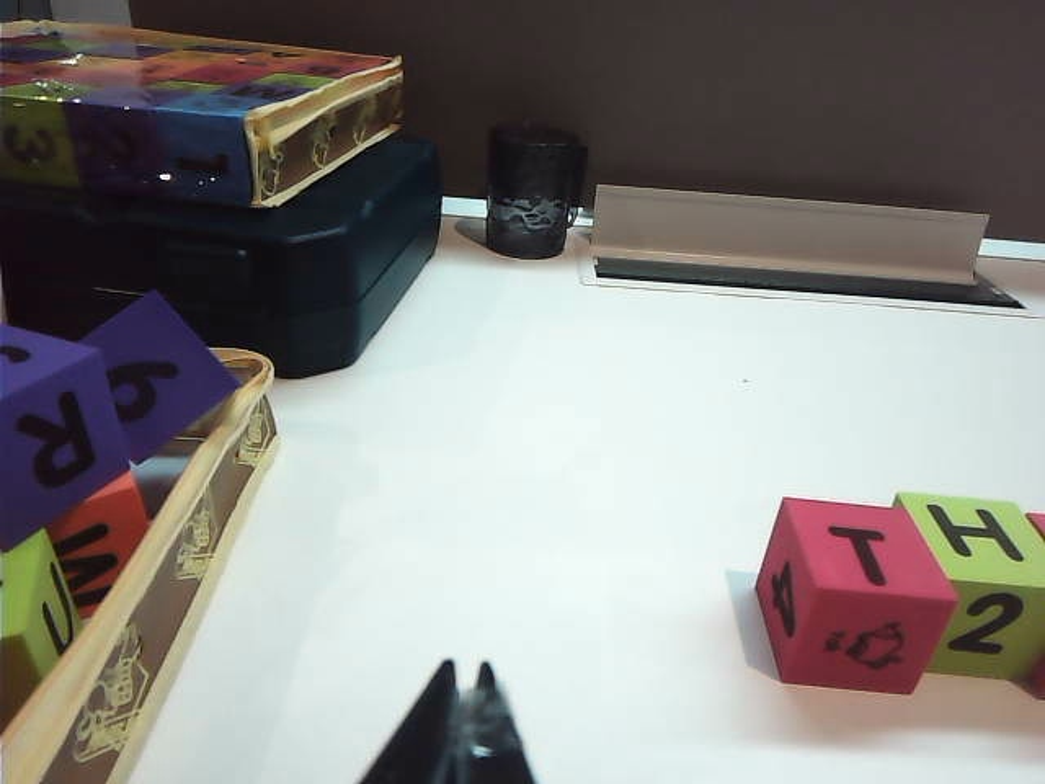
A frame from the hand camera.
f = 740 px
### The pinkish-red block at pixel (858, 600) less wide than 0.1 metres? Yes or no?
Yes

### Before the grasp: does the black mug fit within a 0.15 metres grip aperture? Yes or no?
Yes

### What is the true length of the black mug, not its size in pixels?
~0.117 metres

